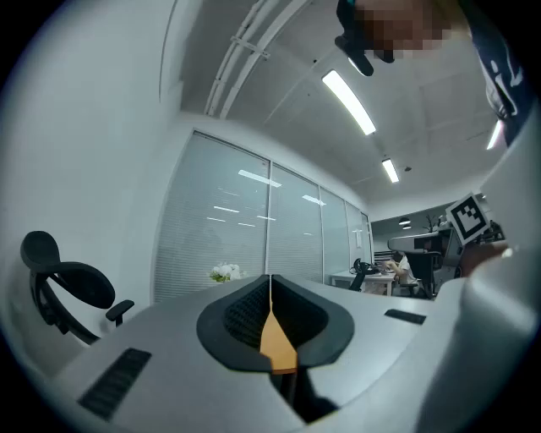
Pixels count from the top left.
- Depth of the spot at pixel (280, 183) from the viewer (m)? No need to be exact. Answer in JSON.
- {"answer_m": 1.8}
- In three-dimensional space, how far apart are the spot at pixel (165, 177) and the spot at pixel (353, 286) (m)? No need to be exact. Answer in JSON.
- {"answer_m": 2.4}
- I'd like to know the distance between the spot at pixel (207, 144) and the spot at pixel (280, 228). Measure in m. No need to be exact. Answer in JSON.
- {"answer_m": 1.3}
